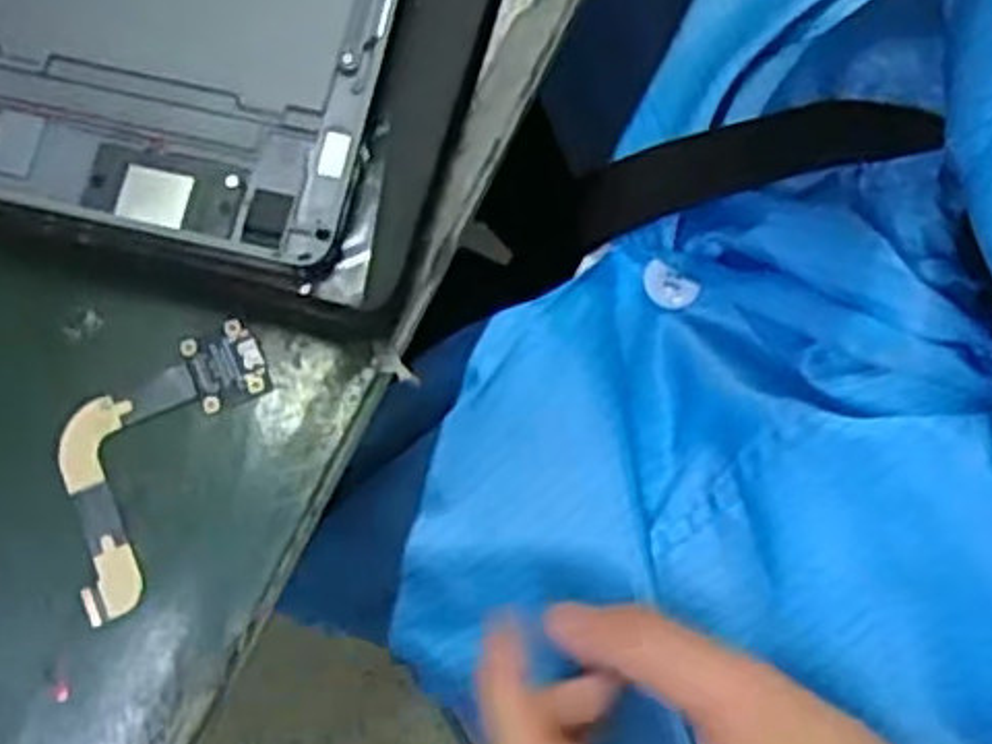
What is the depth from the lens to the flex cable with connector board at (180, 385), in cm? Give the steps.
Edges: (252, 330), (82, 609)
True size across the view ≈ 8.3 cm
Apparent size = √((252 − 82)² + (609 − 330)²) = 327 px
Focal length ≈ 1170 px
Depth = focal length × true size ÷ apparent size = 1170 × 8.3 ÷ 327 = 29.7 cm
